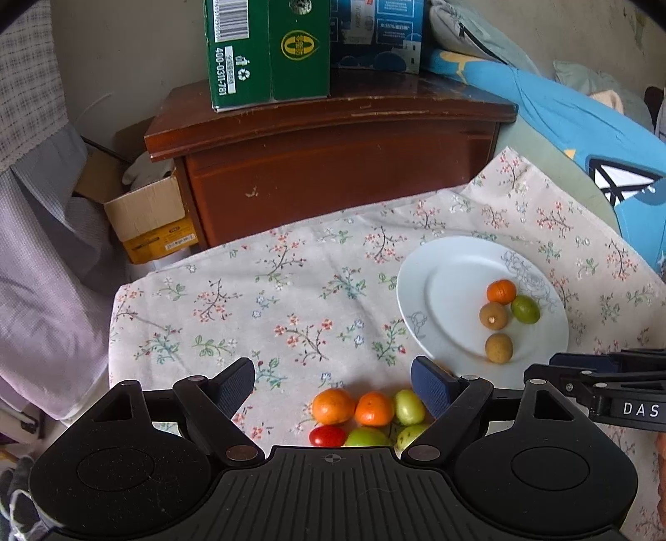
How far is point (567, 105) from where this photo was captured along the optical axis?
0.274 meters

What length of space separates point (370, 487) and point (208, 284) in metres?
0.320

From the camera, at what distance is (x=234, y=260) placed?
351 mm

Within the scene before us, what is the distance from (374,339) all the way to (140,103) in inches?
26.35

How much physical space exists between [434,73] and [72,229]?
0.682m

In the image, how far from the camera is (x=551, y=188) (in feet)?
1.120

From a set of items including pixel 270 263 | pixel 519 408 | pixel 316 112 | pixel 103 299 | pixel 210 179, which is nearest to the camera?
pixel 519 408

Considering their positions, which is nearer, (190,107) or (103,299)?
(190,107)

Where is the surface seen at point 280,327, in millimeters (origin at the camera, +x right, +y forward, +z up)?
(-52, 296, -39)

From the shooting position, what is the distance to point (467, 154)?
1.337 ft

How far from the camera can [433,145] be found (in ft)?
1.222

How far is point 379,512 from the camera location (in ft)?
0.138

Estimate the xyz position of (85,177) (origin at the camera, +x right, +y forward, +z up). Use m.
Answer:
(-0.414, 0.371, 0.185)

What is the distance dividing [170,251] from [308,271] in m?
0.283

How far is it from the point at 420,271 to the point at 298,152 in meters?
0.185

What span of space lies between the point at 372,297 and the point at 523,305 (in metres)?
0.161

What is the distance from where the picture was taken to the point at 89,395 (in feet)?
1.314

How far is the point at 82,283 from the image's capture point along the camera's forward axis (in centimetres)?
34.5

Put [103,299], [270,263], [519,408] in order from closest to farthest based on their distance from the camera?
[519,408] < [270,263] < [103,299]

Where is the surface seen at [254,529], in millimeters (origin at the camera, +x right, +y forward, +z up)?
(-13, 38, -39)

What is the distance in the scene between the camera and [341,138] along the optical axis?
319 mm

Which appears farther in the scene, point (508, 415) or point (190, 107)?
point (190, 107)

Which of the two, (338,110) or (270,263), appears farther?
(270,263)
